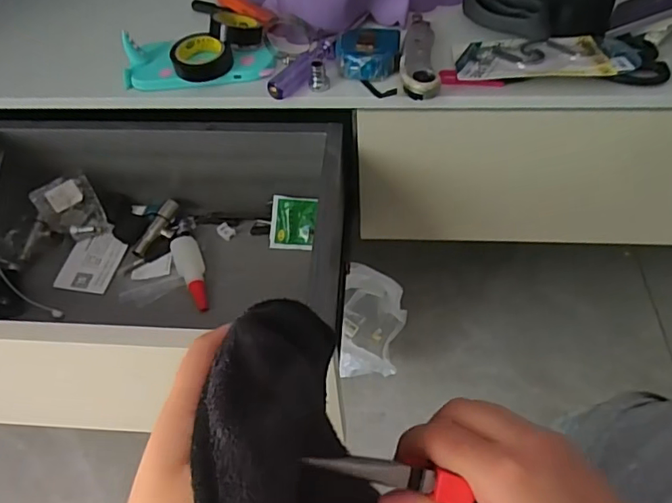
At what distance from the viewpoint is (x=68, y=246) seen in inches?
26.49

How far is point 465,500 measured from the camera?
22.5 cm

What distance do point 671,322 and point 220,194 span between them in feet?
2.502

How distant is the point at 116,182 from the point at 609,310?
0.811 meters

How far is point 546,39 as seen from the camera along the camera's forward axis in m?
0.557

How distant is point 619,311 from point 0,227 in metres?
0.940

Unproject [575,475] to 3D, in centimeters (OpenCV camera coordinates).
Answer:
(10.2, 9.5, 22.0)

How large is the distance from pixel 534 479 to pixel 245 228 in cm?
54.0

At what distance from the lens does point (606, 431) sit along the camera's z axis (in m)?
0.533

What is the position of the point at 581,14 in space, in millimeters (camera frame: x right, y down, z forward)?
(274, -266, 579)

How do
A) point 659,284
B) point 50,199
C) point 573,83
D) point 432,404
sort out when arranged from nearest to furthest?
point 573,83, point 50,199, point 432,404, point 659,284

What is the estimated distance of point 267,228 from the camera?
69.4cm

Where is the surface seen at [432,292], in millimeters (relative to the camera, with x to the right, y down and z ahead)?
(173, 73, 924)

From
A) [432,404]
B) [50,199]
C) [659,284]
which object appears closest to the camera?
[50,199]

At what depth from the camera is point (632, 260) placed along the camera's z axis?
0.941 metres

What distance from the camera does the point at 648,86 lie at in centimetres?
52.6

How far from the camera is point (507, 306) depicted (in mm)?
921

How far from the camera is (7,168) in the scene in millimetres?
644

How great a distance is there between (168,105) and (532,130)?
1.429ft

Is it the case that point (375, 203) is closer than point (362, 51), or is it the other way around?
point (362, 51)

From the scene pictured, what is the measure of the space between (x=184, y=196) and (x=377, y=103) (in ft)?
1.054

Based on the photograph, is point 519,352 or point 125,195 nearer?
point 125,195

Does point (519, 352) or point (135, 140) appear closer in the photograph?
point (135, 140)
